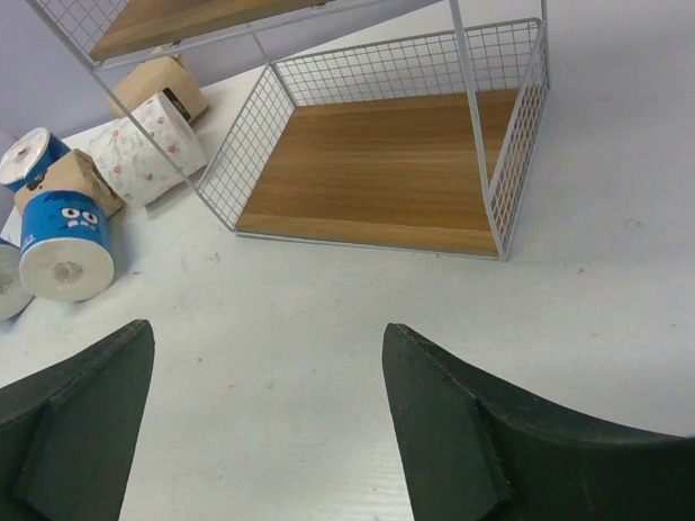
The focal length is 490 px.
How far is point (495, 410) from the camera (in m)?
0.08
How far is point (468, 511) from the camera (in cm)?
8.4
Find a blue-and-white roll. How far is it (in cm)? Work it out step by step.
Pixel: (39, 149)
Endpoints: (0, 181), (55, 136)
Size in the image = √((55 − 0)² + (181 − 136)²) = 71 px
Real size ≈ 10.8 cm
Distance from the camera = focal length × real size / size in the image = 490 × 10.8 / 71 = 74.5 cm
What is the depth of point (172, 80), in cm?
67.9
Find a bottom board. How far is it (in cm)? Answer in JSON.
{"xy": [368, 180], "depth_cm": 50.5}
